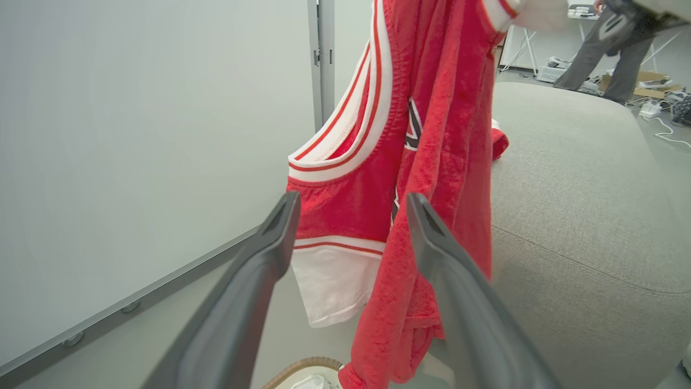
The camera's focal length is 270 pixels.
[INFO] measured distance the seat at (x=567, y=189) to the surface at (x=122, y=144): 73 cm
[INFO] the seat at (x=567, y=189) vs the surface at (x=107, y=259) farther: the surface at (x=107, y=259)
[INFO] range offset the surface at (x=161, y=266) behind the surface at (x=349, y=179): 36 cm
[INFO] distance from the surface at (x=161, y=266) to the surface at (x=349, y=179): 59 cm
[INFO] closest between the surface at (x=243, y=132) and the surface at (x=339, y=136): the surface at (x=339, y=136)
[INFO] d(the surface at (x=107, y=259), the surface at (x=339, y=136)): 56 cm
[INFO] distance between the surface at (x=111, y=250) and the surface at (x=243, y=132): 35 cm
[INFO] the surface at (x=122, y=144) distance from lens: 44 cm
